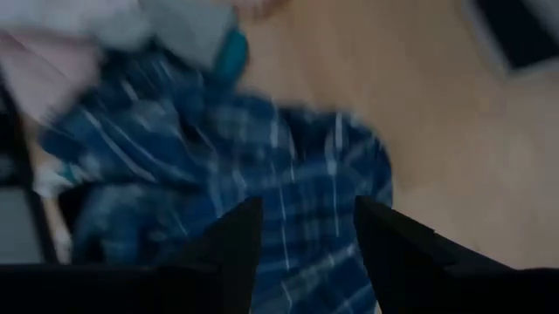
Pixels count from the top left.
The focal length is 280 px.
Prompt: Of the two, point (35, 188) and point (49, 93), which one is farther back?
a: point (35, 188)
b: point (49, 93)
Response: a

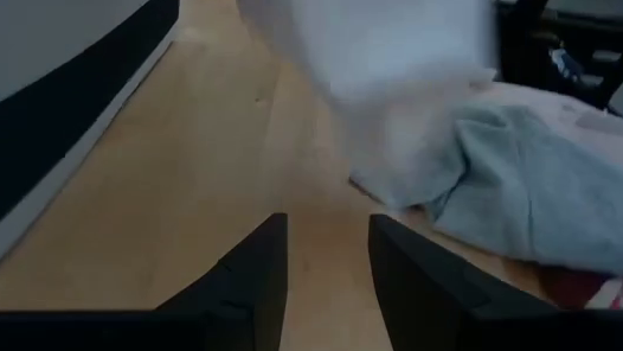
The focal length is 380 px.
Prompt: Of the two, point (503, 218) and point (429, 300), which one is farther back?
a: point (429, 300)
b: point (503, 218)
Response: b

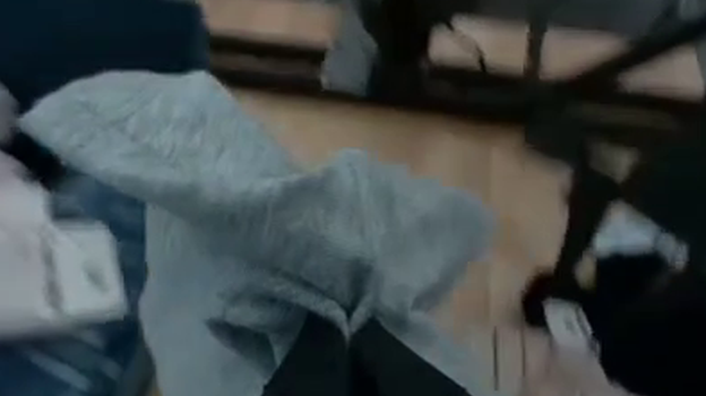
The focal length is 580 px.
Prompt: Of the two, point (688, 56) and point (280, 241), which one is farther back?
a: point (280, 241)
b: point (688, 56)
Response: b

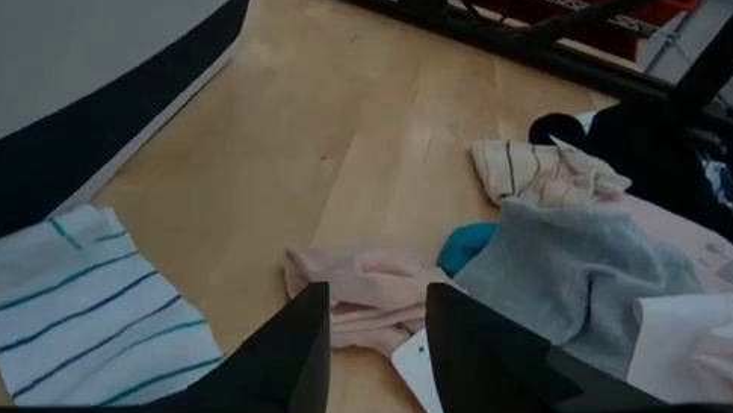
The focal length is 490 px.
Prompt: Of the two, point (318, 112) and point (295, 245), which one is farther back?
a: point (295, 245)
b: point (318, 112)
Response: b

